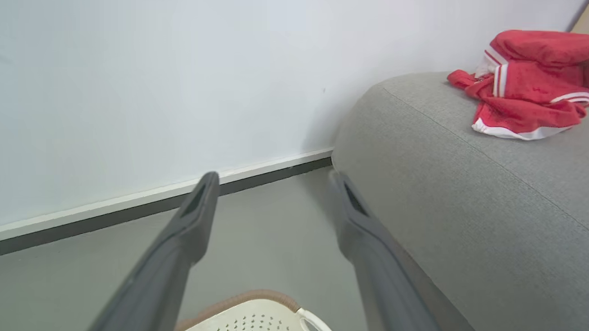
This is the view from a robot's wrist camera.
Depth estimate for the point at (252, 23), please.
approximately 435 mm
Depth estimate for the point at (21, 146), please.
approximately 340 mm
How far apart, point to point, are the point at (41, 142) and the point at (537, 226)?
approximately 670 mm
Distance between the point at (21, 146) and the point at (413, 144) please
approximately 589 mm
Compute the depth difference, the point at (329, 59) minus the point at (537, 226).
approximately 219 mm
Calculate the distance from the point at (329, 59) to the point at (252, 23).
approximately 190 mm
Depth reading at the point at (477, 264)?
approximately 397 mm
Report the depth value at the point at (41, 142).
approximately 352 mm
